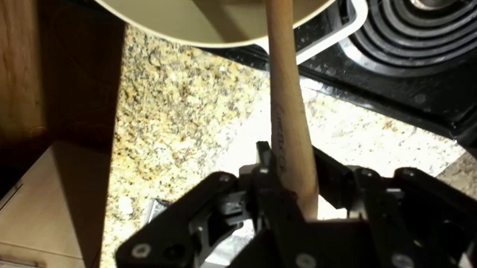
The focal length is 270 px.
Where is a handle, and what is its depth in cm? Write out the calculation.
Position in the image: (287, 100)
Edges: (271, 112), (304, 108)
Span in pixels = √((304 - 271)² + (112 - 108)²) = 33 px
Real span ≈ 1.8 cm
Depth = focal length × real span / span in pixels = 270 × 1.8 / 33 = 14.7 cm
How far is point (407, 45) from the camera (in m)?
0.321
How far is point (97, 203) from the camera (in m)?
1.343
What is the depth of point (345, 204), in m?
0.128
